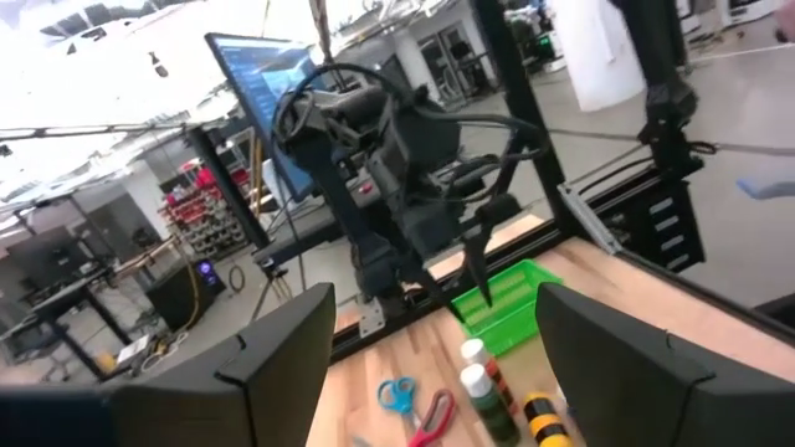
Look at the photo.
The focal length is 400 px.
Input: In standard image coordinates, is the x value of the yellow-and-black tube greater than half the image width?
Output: Yes.
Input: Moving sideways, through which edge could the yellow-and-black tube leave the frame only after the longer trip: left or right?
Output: Left.
